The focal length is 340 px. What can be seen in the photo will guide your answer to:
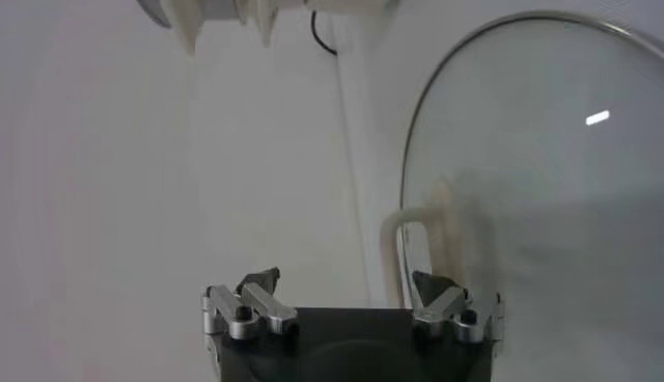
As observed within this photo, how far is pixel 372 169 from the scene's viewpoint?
17.34 inches

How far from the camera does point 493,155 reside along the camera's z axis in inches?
8.03

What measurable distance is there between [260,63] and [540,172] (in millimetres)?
498

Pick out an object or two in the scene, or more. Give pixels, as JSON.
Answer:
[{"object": "handle", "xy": [415, 244]}, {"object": "glass lid", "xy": [540, 156]}]

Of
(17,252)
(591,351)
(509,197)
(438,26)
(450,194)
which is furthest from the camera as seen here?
(17,252)

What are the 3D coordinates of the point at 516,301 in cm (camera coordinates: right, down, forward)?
(10.8, 6.4, 20.1)

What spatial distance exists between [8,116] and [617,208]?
690 millimetres

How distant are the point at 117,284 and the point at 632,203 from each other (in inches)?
21.88

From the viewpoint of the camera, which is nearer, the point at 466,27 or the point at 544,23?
the point at 544,23

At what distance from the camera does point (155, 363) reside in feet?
1.534

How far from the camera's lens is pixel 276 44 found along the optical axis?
57.7 centimetres

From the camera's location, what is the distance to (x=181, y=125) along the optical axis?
0.526m

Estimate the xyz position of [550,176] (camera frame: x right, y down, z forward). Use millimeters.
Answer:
(106, -8, 166)

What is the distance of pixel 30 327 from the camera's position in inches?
17.64

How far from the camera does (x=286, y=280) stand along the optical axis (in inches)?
20.31

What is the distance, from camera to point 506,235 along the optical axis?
0.660 ft

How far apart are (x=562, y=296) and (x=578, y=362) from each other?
0.031 metres

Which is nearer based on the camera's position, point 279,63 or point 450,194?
point 450,194
